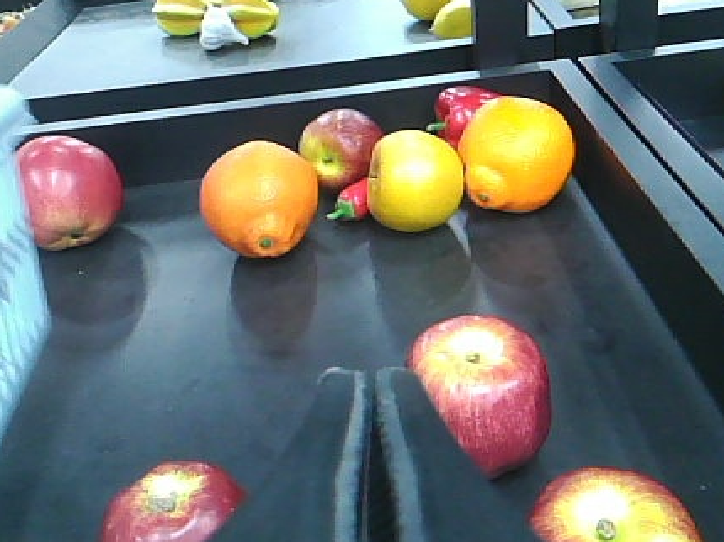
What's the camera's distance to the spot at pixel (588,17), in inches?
Approx. 34.8 inches.
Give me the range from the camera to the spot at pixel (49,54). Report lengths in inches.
Approx. 50.5 inches.
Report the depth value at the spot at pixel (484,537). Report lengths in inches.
Approx. 3.0 inches.
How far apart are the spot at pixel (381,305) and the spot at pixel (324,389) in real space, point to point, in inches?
Approx. 19.5 inches.
